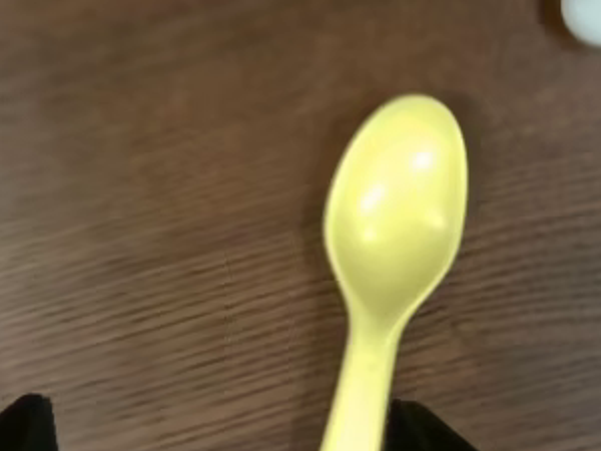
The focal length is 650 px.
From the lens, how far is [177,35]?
16.7 centimetres

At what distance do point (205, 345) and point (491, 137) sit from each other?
3.67 inches

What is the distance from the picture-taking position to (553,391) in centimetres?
18.1

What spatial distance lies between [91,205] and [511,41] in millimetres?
118

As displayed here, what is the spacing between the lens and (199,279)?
0.175 meters

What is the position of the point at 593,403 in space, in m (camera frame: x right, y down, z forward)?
(0.075, 0.046, 0.182)

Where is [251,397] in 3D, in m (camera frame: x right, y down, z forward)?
(-0.014, 0.047, 0.180)

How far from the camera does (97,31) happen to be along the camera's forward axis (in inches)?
6.53

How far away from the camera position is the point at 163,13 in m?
0.166

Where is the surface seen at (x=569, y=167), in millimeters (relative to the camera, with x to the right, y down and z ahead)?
(68, -15, 174)

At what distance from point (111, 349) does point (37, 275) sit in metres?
0.029

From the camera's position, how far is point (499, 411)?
18.2 centimetres

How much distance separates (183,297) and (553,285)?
0.097 meters

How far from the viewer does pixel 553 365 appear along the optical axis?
18.1cm

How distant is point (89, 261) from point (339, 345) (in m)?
0.072

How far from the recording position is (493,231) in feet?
0.577

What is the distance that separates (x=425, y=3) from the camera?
16.8 centimetres

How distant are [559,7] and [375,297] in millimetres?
87
